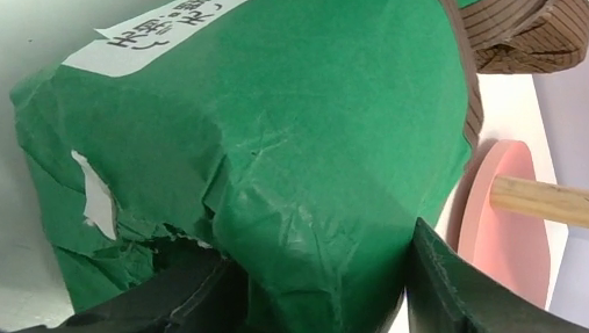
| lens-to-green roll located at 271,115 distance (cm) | 10 |
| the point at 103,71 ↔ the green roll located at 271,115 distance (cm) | 4 |
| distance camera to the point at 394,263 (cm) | 11 |
